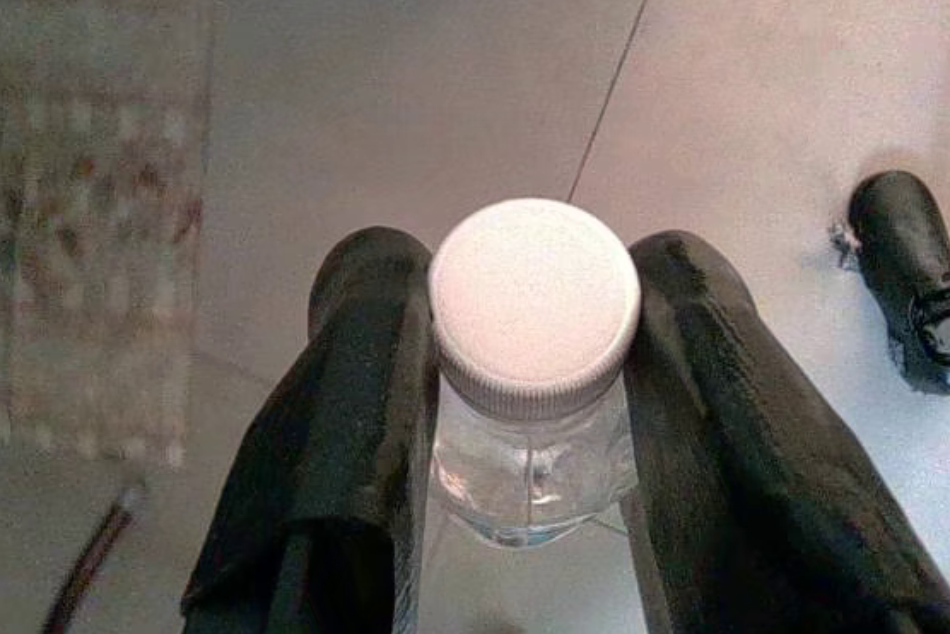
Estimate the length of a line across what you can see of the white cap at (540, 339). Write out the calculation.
True span ≈ 2.8 cm
Opposite edges: (522, 199), (551, 417)
Apparent span = √((551 − 522)² + (417 − 199)²) = 220 px
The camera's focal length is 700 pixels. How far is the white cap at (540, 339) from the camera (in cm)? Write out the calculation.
Distance from the camera = focal length × true span / apparent span = 700 × 2.8 / 220 = 8.9 cm
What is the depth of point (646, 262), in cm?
8.8
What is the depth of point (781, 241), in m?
0.613
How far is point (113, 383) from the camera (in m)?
0.725
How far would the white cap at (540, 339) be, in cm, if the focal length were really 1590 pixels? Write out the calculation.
Distance from the camera = focal length × true span / apparent span = 1590 × 2.8 / 220 = 20.2 cm
